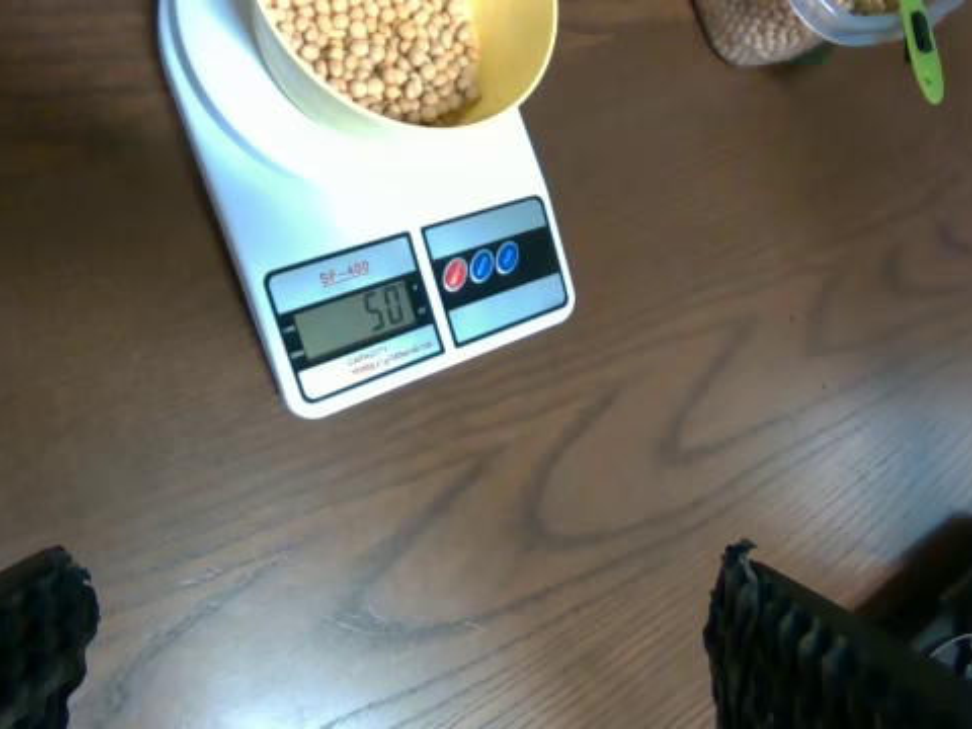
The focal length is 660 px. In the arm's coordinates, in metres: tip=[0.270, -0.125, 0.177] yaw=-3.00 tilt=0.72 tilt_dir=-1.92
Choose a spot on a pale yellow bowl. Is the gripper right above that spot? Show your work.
Pale yellow bowl: pixel (511, 73)
Where the gripper would land: (225, 515)
Error right in the image ≈ 0.089 m
Error up in the image ≈ 0.173 m
Image right, in the arm's axes = (cos(yaw), sin(yaw)) = (cos(-3.00), sin(-3.00)) = (-0.990, -0.141)
Image up, in the arm's axes = (-sin(yaw), cos(yaw)) = (0.141, -0.990)
Move = error right × image right + error up × image up = 0.089 × (-0.990, -0.141) + 0.173 × (0.141, -0.990) = (-0.064, -0.184) m
Goal = tip + move = (0.270, -0.125) + (-0.064, -0.184) = (0.206, -0.309) m
Length of the move = √((-0.064)² + (-0.184)²) = 0.195 m
Lined up (within 0.02 m)? 0.195 ≥ 0.02, so no
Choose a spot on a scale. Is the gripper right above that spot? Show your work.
Scale: pixel (393, 235)
Where the gripper would land: (225, 515)
Error right in the image ≈ 0.061 m
Error up in the image ≈ 0.120 m
Image right, in the arm's axes = (cos(yaw), sin(yaw)) = (cos(-3.00), sin(-3.00)) = (-0.990, -0.141)
Image up, in the arm's axes = (-sin(yaw), cos(yaw)) = (0.141, -0.990)
Move = error right × image right + error up × image up = 0.061 × (-0.990, -0.141) + 0.120 × (0.141, -0.990) = (-0.043, -0.127) m
Goal = tip + move = (0.270, -0.125) + (-0.043, -0.127) = (0.227, -0.252) m
Length of the move = √((-0.043)² + (-0.127)²) = 0.134 m
Lined up (within 0.02 m)? 0.134 ≥ 0.02, so no
